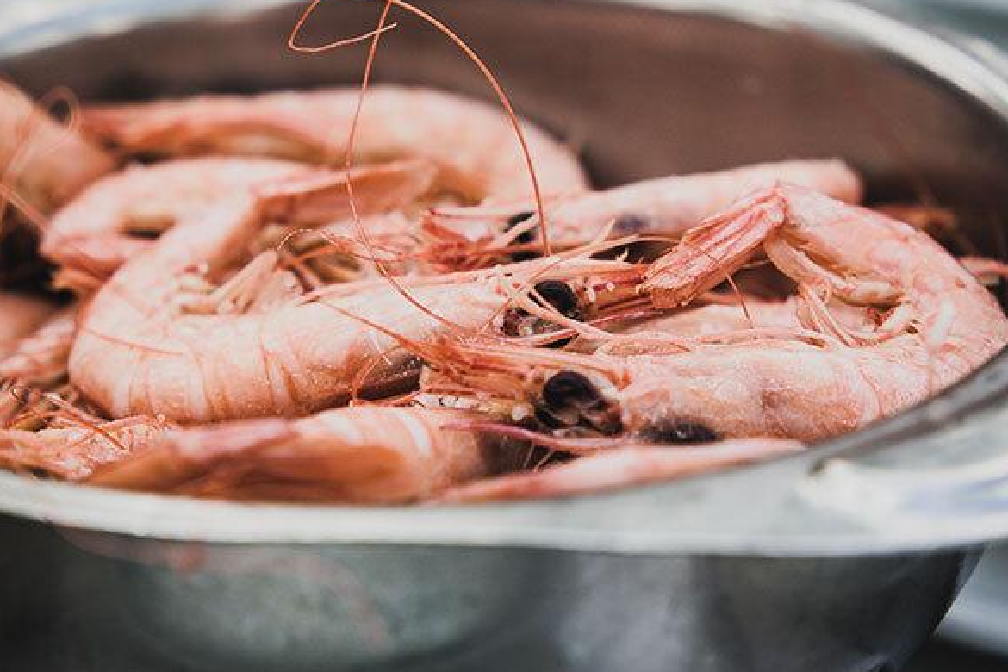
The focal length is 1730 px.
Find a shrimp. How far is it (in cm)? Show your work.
Position in the image: (757, 362)
Endpoints: (431, 388), (989, 295)
Size in the image = sqrt((989 - 431)**2 + (388 - 295)**2) = 566 px
Actual size ~ 9.0 cm
Distance = focal length * actual size / size in the image = 1730 * 9.0 / 566 = 27.5 cm
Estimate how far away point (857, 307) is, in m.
0.301
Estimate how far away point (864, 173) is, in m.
0.356
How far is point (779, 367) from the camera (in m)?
0.272
